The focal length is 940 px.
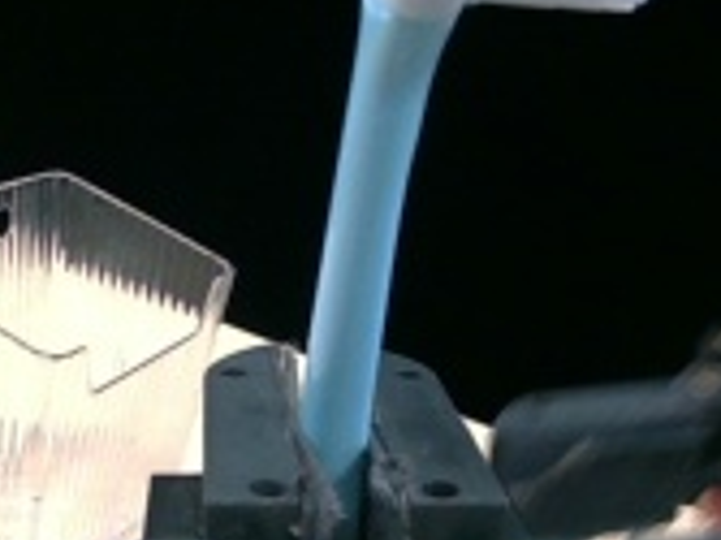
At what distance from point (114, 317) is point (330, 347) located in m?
0.296

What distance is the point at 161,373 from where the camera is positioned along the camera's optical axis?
32.0 cm

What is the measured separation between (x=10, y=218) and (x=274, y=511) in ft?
1.005

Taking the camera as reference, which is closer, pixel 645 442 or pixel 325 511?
pixel 325 511

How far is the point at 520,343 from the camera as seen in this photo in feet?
3.223

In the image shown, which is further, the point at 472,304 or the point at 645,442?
the point at 472,304

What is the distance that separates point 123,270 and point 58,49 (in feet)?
2.864

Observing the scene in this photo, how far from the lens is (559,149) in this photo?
0.924m

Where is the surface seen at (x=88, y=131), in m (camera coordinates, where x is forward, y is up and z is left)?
(1.152, 0.171, 0.339)

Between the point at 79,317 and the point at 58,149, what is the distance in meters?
0.874

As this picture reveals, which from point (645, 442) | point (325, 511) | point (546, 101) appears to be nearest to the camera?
point (325, 511)

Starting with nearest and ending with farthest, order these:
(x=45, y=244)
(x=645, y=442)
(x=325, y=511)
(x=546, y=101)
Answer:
(x=325, y=511)
(x=645, y=442)
(x=45, y=244)
(x=546, y=101)

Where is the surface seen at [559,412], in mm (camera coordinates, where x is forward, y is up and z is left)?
(150, -22, -30)

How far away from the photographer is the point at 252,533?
78 mm

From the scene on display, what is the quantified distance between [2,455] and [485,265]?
2.422ft

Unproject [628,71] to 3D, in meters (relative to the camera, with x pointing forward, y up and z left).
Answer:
(0.889, 0.174, -0.233)

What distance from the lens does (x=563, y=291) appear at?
3.124ft

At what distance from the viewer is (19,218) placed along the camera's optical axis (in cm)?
35.6

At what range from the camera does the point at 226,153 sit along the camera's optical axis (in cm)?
106.1

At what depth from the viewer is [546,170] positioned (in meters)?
0.933

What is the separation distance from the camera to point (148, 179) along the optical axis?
1120 mm

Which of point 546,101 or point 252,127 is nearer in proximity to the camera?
point 546,101
